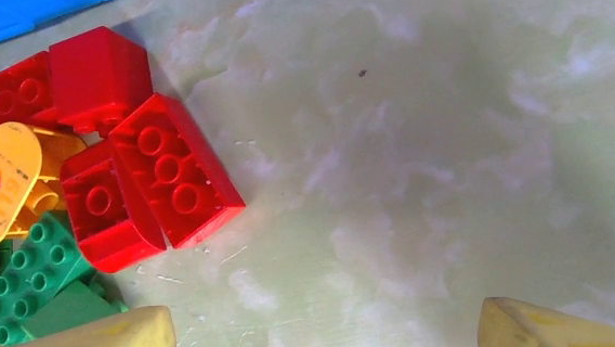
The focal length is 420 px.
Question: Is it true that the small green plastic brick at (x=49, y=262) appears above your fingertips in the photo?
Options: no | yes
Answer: yes

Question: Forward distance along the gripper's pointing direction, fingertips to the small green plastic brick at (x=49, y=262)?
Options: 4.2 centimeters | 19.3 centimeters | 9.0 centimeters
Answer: 9.0 centimeters

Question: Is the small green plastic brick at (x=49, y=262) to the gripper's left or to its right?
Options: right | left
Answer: left

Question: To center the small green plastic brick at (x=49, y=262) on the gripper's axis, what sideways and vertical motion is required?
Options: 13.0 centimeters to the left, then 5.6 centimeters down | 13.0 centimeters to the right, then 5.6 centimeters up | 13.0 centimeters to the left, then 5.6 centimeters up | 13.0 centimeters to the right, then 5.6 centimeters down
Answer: 13.0 centimeters to the left, then 5.6 centimeters down

